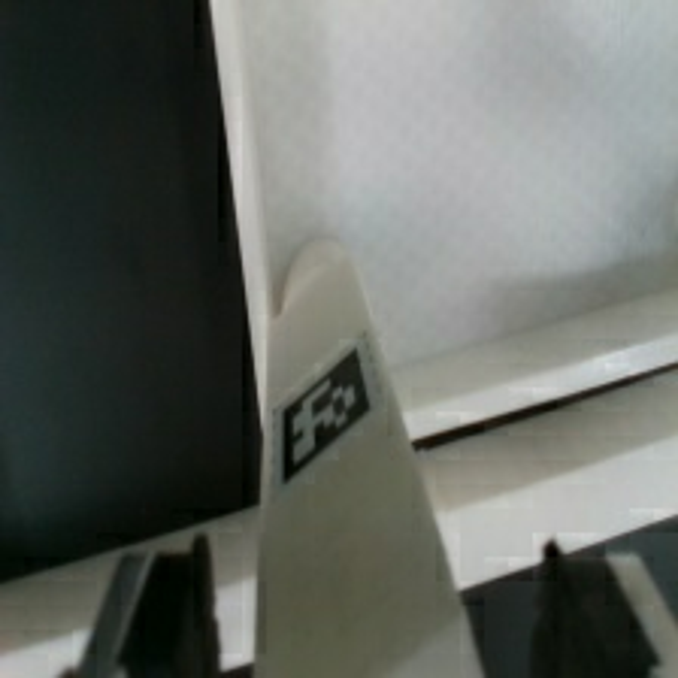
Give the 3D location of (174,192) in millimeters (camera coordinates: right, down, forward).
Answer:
(-64, -30, 180)

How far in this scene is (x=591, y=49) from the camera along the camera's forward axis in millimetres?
183

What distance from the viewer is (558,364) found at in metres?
0.195

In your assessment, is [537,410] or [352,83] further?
[537,410]

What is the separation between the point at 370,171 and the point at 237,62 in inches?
2.12

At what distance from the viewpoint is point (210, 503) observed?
204 millimetres

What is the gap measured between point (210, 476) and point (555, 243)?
0.502 feet

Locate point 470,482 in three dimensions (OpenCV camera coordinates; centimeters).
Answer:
(5.0, 3.3, 19.0)

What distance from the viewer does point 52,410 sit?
19.0cm

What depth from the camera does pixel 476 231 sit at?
19.2cm

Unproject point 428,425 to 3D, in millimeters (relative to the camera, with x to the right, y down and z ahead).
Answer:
(34, 21, 195)

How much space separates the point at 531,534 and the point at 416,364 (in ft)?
0.190

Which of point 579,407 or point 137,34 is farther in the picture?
point 579,407

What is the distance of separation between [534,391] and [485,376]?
20 millimetres

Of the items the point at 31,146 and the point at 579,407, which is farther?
the point at 579,407

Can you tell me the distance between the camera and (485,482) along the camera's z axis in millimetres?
189

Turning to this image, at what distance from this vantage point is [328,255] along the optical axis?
18.2 cm

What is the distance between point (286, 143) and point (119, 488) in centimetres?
10.6

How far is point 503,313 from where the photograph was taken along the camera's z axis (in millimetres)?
199

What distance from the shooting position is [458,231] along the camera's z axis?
7.53 inches

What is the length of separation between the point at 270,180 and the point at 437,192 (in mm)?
65
